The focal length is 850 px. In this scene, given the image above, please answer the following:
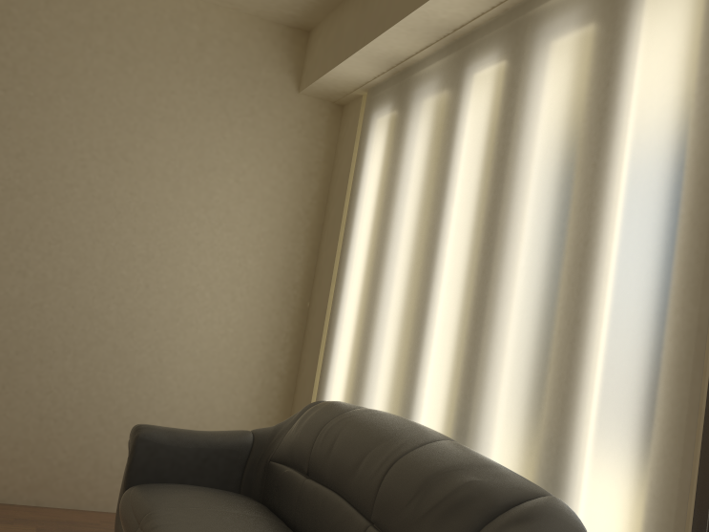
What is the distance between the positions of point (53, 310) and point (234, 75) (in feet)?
5.65

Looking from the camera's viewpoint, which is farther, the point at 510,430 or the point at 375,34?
the point at 375,34

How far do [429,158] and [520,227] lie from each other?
0.95 meters

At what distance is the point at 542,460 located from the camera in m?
2.65

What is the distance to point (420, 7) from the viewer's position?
3541 millimetres

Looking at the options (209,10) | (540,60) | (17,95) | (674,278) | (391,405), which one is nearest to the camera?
(674,278)

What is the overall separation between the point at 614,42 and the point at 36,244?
10.9 ft

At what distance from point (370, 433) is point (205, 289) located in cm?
220

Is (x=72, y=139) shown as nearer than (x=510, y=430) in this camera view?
No

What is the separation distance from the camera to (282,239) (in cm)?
516

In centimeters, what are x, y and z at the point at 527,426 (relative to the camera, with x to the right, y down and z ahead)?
(56, 52, 276)

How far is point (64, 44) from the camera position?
15.5 feet

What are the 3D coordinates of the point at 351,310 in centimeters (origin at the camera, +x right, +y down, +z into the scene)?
(-2, 23, 445)

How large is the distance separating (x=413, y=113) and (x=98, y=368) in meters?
2.27

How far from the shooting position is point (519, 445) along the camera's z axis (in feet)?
9.14

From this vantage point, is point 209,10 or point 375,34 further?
point 209,10

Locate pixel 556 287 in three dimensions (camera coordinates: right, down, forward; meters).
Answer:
(0.65, 0.07, 2.74)

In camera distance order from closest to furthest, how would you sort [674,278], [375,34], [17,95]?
1. [674,278]
2. [375,34]
3. [17,95]

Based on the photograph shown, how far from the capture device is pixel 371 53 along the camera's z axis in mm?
4241

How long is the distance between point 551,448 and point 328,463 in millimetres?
909

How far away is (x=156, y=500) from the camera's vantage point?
3.28 meters

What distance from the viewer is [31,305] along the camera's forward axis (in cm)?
465

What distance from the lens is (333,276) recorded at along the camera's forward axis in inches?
193
